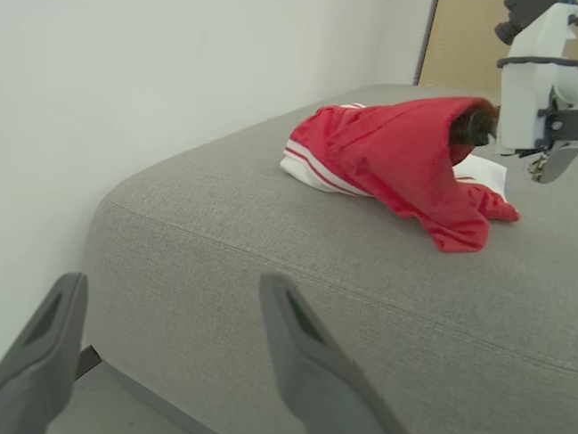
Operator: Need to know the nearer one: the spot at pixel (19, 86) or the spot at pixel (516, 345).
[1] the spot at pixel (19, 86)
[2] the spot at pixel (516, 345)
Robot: 2
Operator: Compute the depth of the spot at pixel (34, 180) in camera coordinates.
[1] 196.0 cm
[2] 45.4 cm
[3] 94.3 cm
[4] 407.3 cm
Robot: 2
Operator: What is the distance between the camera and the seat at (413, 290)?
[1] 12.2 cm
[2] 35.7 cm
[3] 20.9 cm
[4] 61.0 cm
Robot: 2
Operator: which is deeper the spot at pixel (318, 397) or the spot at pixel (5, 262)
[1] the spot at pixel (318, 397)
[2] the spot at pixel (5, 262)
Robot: 2
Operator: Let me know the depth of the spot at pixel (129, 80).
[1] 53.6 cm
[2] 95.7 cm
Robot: 1
